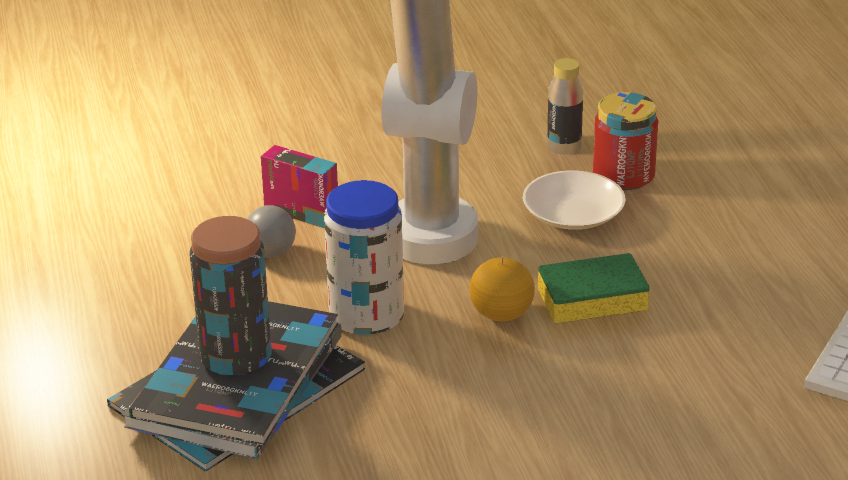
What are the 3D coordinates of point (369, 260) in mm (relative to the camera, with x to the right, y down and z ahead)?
(-57, 21, 1993)

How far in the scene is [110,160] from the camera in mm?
2362

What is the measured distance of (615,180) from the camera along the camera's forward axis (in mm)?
2276

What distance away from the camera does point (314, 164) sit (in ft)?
7.230

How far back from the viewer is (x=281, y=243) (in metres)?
2.149

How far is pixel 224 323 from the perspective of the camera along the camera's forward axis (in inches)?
74.47

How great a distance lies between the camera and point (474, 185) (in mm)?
2302

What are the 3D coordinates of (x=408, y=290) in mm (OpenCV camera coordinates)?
(-17, 56, 2123)

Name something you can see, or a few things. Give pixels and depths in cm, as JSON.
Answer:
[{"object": "book", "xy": [236, 397], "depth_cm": 190.7}, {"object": "sponge", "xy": [593, 288], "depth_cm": 206.6}]

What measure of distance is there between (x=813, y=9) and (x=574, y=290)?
808 mm

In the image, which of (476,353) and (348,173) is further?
(348,173)

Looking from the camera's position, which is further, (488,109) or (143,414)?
(488,109)

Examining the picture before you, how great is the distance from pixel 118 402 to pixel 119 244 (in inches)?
12.06

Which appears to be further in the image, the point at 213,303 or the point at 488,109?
the point at 488,109

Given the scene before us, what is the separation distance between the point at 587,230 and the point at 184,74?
63.6cm

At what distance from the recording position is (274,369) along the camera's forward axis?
1943mm

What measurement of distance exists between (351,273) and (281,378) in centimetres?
14.4

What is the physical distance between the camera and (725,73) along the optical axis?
2522mm
